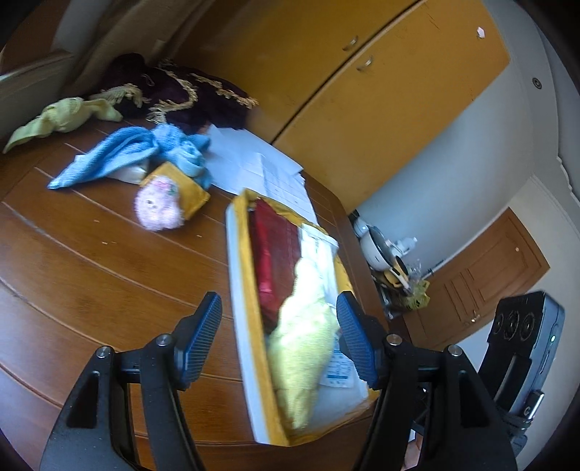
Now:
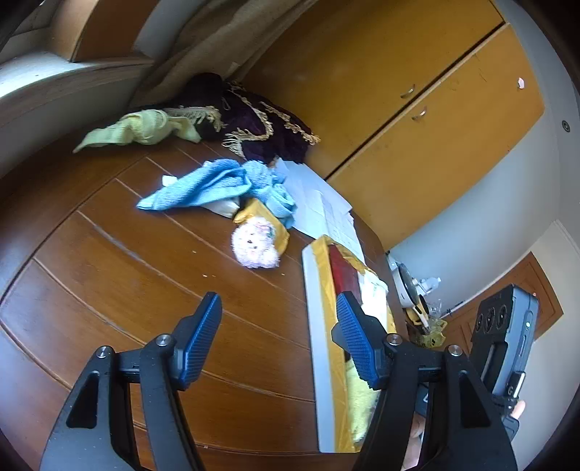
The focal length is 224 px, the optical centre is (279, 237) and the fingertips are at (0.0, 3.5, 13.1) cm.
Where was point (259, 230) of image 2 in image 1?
[158, 189]
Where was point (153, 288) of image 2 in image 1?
[53, 260]
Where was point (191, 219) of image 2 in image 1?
[98, 191]
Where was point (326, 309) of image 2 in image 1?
[242, 267]
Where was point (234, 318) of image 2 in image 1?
[133, 284]
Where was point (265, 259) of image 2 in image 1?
[166, 219]
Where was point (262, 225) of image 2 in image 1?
[162, 183]
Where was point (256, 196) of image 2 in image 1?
[168, 159]
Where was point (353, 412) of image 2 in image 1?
[286, 395]
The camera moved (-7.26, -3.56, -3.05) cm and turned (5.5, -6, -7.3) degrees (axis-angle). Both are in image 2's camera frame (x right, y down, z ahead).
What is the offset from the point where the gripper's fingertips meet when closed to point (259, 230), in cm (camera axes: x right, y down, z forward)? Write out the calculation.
Same point in image 1: (158, 189)
Lens distortion: too large to triangulate
Depth by eye ≈ 24.5 cm
Right of the camera = (x - centre x) · depth / focal length = (259 - 279) · 24.5 / 224 = -2.2 cm
Down from the camera = (y - centre y) · depth / focal length = (230 - 237) · 24.5 / 224 = -0.8 cm
From the fingertips = (right, down, depth) - fingertips = (-2.2, -0.8, 24.5) - (0.0, 3.5, 13.1) = (-2.2, -4.3, 11.4) cm
Between the fingers? no
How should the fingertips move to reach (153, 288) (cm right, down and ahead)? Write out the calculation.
Same point in image 1: (53, 260)
Lens distortion: too large to triangulate
Depth by eye ≈ 16.2 cm
Right of the camera ≈ -10.5 cm
Down from the camera ≈ 4.3 cm
From the fingertips = (right, down, depth) - fingertips = (-10.5, 4.3, 16.2) - (0.0, 3.5, 13.1) = (-10.5, 0.8, 3.1) cm
Between the fingers? no
